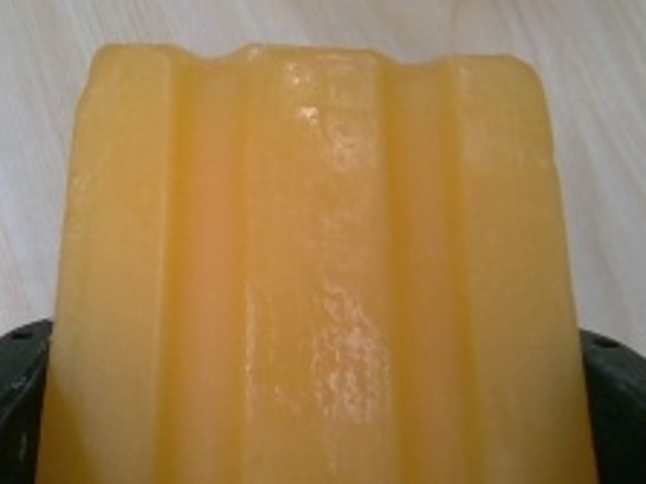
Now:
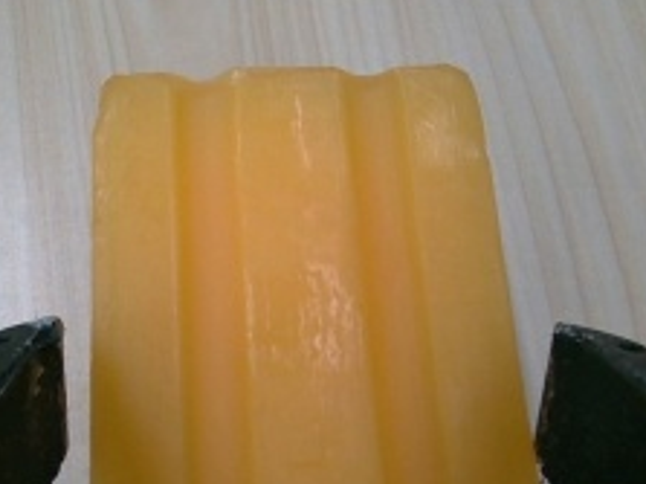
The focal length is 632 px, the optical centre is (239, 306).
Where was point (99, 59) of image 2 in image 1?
out of view
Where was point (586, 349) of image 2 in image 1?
on the gripper
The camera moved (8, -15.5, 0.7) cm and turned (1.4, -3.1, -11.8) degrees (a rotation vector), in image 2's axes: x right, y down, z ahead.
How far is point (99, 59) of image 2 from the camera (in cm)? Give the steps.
In image 1: out of view, so can't triangulate
Depth by eye ≈ 21.3 cm
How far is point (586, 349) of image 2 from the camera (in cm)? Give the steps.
In image 1: it moves with the camera, so can't triangulate
Depth by eye ≈ 8.5 cm
